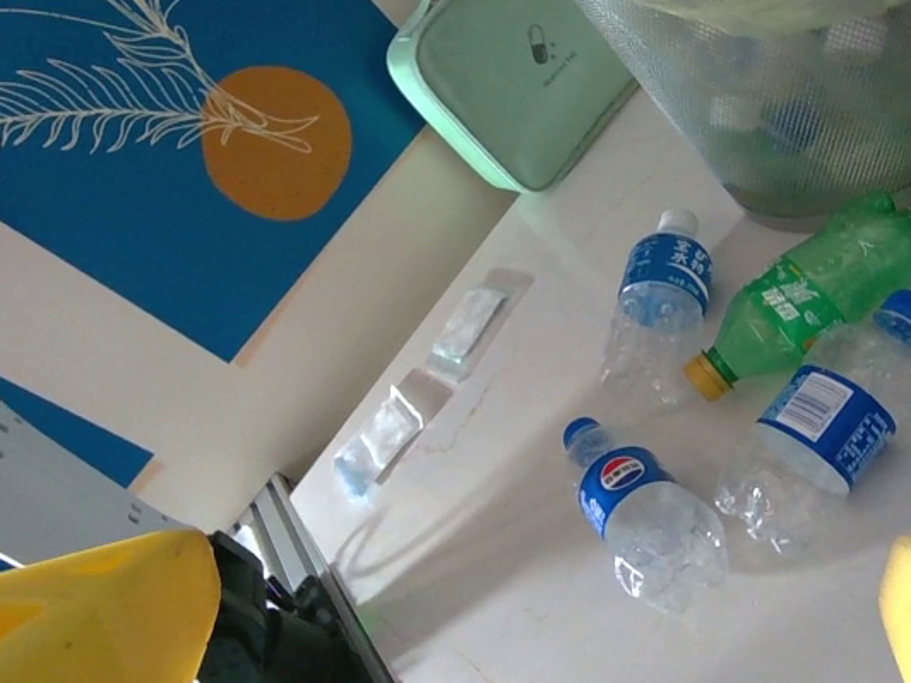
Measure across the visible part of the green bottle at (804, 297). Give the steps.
Actual size ≈ 4.8 cm
Edge pixels: (778, 261), (826, 328)
Apparent size = √((826 − 778)² + (328 − 261)²) = 82 px
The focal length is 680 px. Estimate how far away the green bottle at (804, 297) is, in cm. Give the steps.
Depth = focal length × actual size ÷ apparent size = 680 × 4.8 ÷ 82 = 39.8 cm
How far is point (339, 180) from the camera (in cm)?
76.5
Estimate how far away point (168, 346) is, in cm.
70.7
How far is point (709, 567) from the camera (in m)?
0.360
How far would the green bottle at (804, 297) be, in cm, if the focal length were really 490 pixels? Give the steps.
Depth = focal length × actual size ÷ apparent size = 490 × 4.8 ÷ 82 = 28.7 cm
